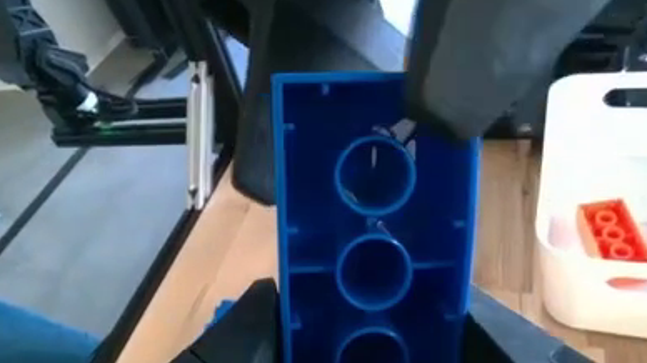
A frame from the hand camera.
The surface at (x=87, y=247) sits 185 centimeters from the camera.
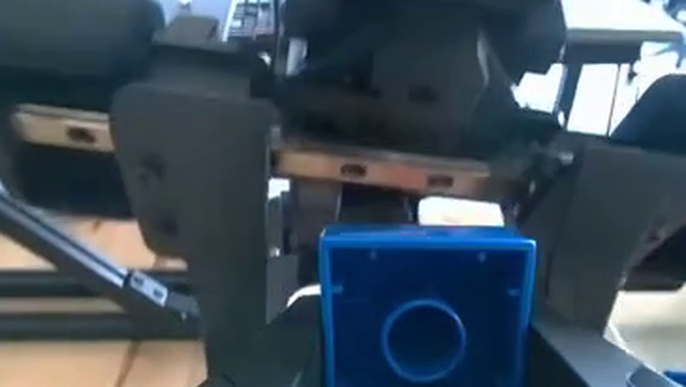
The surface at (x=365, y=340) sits 9 centimeters from the camera.
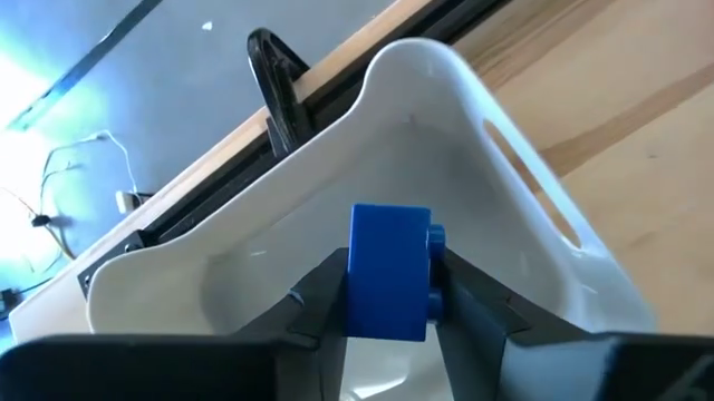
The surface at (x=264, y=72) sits 21 centimeters from the camera.
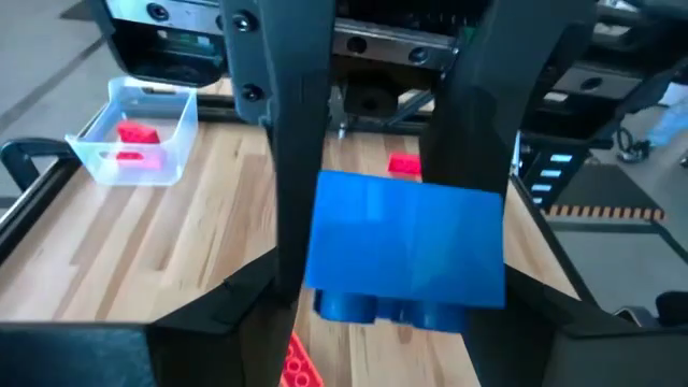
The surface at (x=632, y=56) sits 11 centimeters from the camera.
